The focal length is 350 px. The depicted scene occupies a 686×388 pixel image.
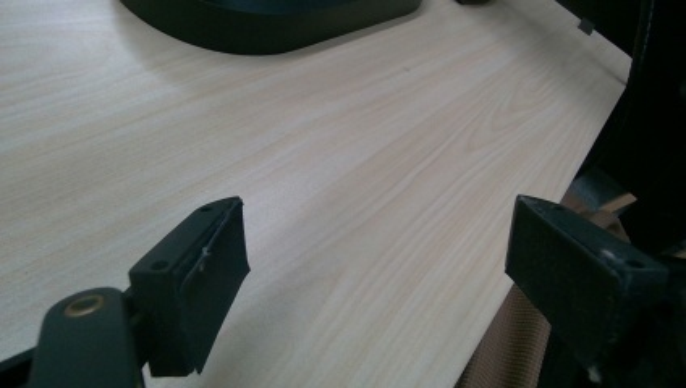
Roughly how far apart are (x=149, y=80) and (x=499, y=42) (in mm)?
332

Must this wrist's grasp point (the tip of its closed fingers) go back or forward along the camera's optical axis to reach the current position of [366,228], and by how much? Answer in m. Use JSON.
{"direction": "forward", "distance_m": 0.069}

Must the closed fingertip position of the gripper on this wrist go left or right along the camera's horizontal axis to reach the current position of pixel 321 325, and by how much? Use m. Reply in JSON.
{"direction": "left", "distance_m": 0.019}

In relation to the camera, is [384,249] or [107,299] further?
[384,249]

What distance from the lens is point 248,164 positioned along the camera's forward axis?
0.590 ft

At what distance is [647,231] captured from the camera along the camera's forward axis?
42.6 centimetres

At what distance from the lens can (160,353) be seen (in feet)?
0.221

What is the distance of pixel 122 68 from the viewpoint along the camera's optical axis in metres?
0.185

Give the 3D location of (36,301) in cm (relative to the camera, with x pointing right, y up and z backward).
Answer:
(-10.6, -3.7, -12.1)

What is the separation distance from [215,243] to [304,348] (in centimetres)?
8.1

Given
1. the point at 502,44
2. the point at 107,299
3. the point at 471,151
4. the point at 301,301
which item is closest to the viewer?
the point at 107,299

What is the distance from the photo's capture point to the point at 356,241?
177 mm

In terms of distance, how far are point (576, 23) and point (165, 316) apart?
24.00 inches

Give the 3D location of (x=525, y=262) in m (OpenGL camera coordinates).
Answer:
(0.046, -0.017, -0.089)

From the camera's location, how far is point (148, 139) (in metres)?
0.168

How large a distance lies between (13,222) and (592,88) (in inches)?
19.12

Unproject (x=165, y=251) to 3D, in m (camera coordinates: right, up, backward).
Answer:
(-0.036, -0.011, -0.070)

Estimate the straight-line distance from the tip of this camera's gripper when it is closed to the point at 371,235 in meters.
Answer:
0.070

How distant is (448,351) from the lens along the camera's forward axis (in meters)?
0.161

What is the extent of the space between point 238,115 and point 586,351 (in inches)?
7.12

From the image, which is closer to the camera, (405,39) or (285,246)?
(285,246)

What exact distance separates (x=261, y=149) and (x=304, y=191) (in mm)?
33

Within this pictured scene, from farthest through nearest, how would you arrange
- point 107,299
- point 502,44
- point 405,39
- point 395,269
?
point 502,44 → point 405,39 → point 395,269 → point 107,299

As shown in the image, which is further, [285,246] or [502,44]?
[502,44]

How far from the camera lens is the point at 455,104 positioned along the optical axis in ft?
0.894

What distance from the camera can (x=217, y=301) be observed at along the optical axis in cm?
8.1

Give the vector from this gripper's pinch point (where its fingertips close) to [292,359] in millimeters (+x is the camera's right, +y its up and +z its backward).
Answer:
(-30, -58, -25)
